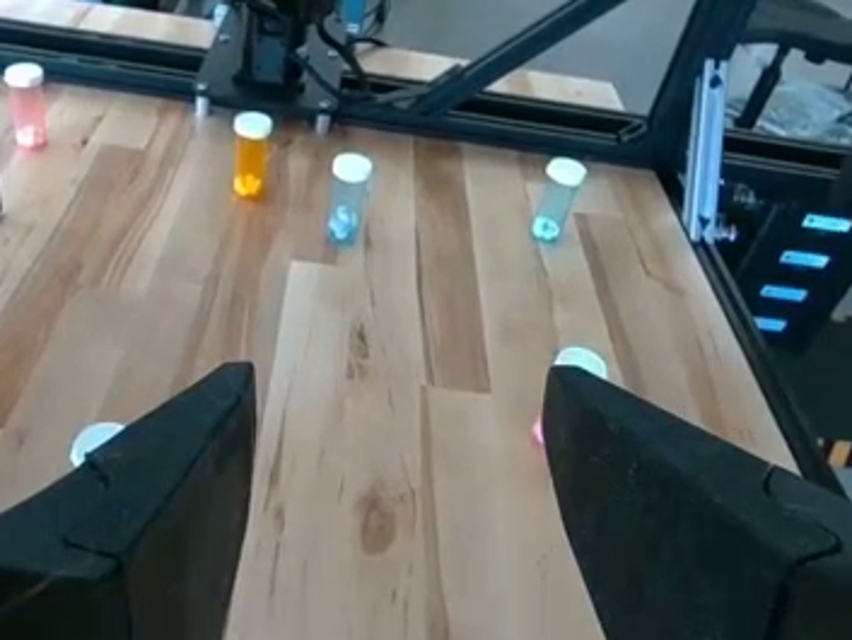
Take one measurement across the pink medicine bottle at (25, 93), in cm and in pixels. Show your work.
Physical size ≈ 6.7 cm
Endpoints: (21, 62), (33, 149)
Size in pixels = √((33 - 21)² + (149 - 62)²) = 88 px
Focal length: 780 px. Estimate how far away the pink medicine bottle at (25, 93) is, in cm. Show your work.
Depth = focal length · physical size / size in pixels = 780 · 6.7 / 88 = 59.4 cm
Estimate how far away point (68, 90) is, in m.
0.700
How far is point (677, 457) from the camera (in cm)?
7.7
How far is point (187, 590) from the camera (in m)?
0.072
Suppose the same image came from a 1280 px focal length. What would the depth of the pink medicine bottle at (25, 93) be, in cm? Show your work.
Depth = focal length · physical size / size in pixels = 1280 · 6.7 / 88 = 97.5 cm
